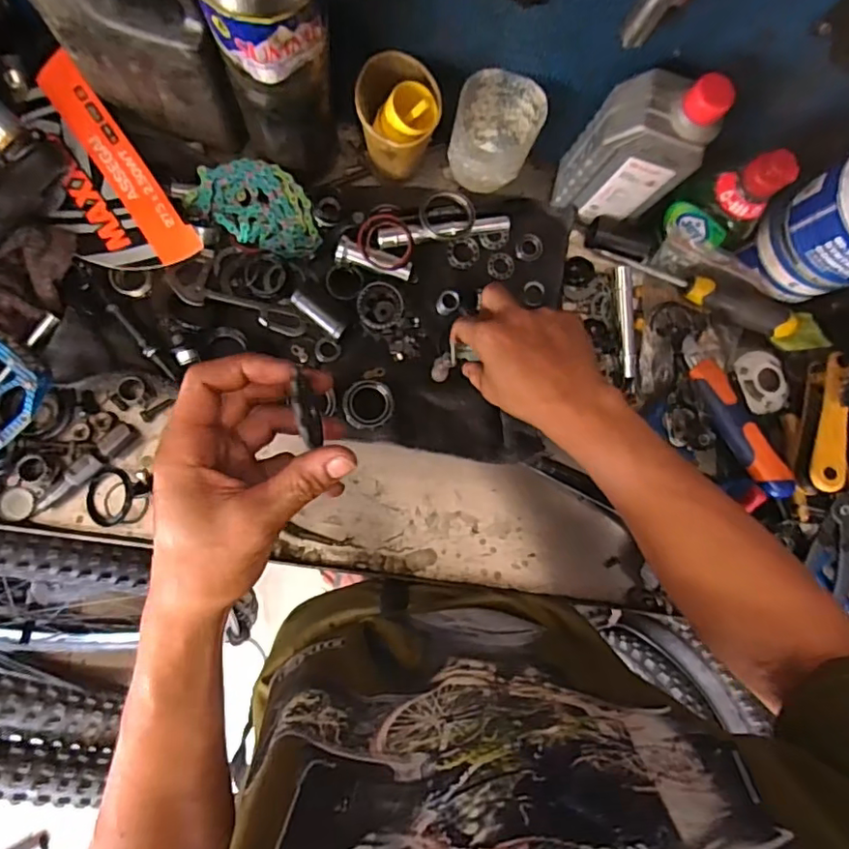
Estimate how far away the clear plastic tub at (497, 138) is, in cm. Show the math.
Edge pixels: (514, 73), (474, 192)
Physical size ≈ 11.2 cm
Apparent size = √((514 - 474)² + (192 - 73)²) = 126 px
Focal length ≈ 570 px
Depth = focal length × physical size / apparent size = 570 × 11.2 / 126 = 50.7 cm
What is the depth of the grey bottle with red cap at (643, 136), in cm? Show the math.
Edge pixels: (552, 203), (730, 80)
Physical size ≈ 18.1 cm
Apparent size = √((730 - 552)² + (203 - 80)²) = 216 px
Depth = focal length × physical size / apparent size = 570 × 18.1 / 216 = 47.8 cm
